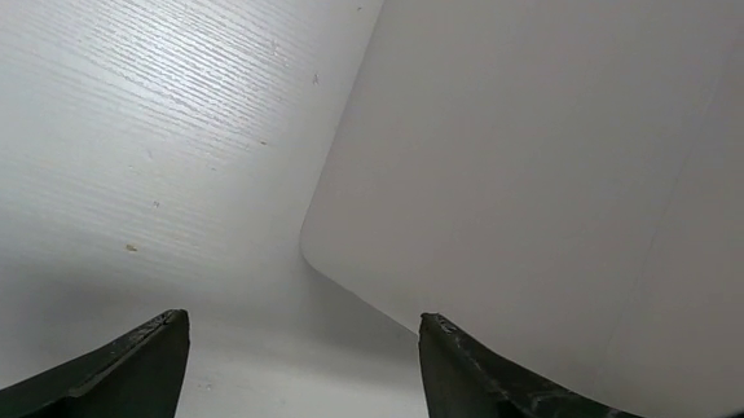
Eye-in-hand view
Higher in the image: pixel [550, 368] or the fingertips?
The fingertips.
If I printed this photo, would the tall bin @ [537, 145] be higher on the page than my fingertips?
Yes.
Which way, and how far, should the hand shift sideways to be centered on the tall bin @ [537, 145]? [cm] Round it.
Right by 8 centimeters.
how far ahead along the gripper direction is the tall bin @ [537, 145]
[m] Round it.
About 0.06 meters.
